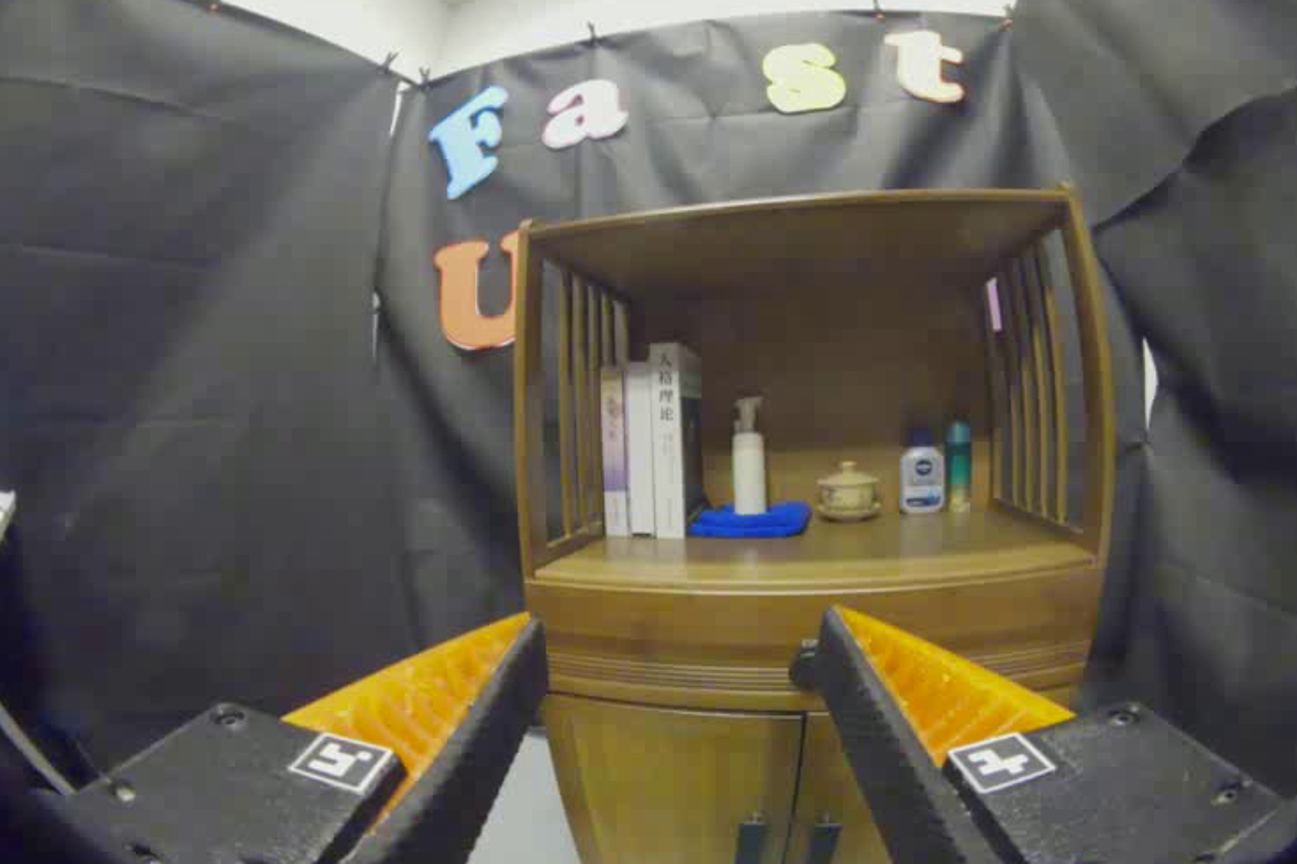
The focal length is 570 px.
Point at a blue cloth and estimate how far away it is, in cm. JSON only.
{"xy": [723, 523], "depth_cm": 84.3}
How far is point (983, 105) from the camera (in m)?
1.101
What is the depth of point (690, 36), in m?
1.323
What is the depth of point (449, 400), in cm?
134.3
